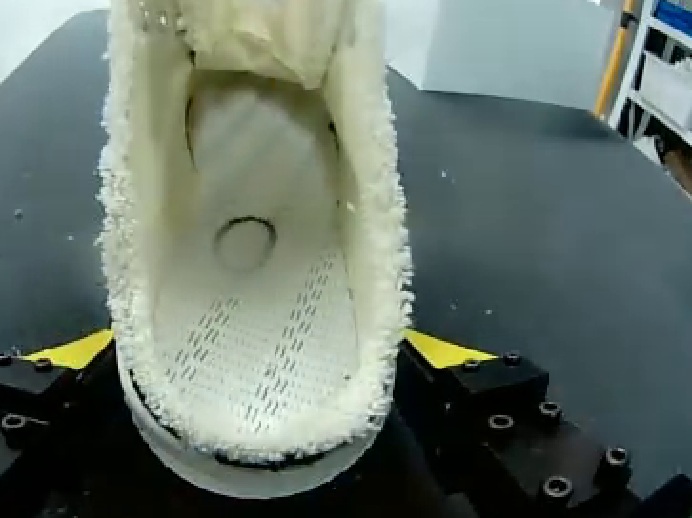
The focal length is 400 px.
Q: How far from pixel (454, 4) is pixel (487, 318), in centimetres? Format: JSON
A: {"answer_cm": 27.6}
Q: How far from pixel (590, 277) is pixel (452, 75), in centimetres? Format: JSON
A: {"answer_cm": 23.7}
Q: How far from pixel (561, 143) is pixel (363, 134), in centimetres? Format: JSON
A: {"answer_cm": 30.3}
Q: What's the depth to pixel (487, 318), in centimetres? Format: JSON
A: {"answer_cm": 15.8}
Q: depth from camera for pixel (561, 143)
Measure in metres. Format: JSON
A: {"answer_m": 0.325}
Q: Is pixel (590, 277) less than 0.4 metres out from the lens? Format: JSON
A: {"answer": true}
